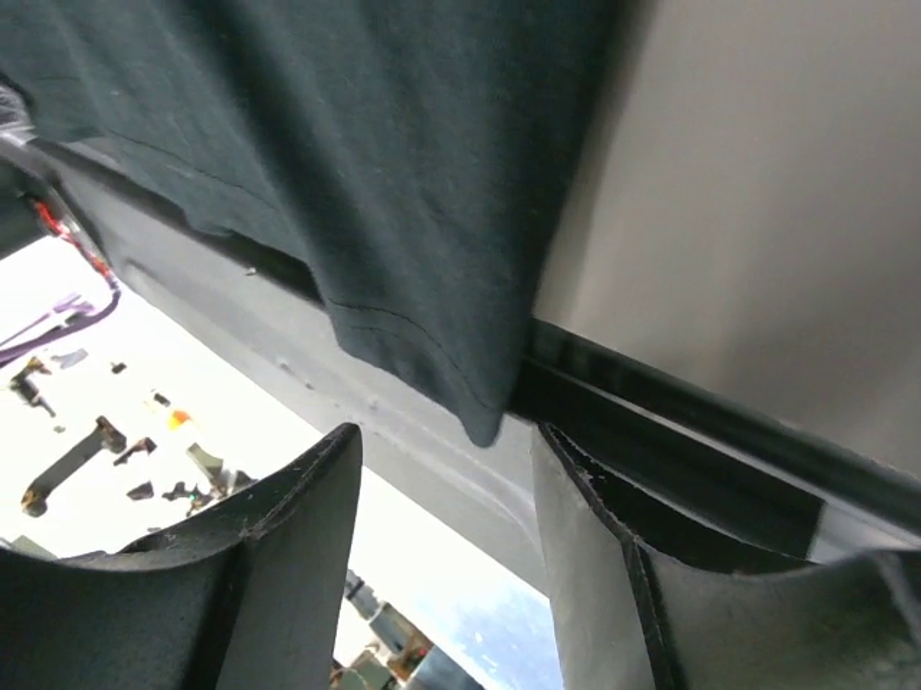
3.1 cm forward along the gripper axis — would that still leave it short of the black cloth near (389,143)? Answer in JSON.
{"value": false}
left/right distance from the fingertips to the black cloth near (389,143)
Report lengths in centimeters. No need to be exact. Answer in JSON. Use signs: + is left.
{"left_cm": 1}
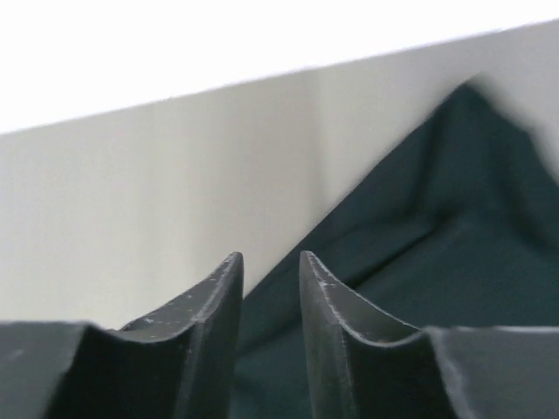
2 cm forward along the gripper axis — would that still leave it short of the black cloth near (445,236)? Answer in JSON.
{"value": true}
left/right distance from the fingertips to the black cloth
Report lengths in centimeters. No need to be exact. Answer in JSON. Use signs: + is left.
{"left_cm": -11}
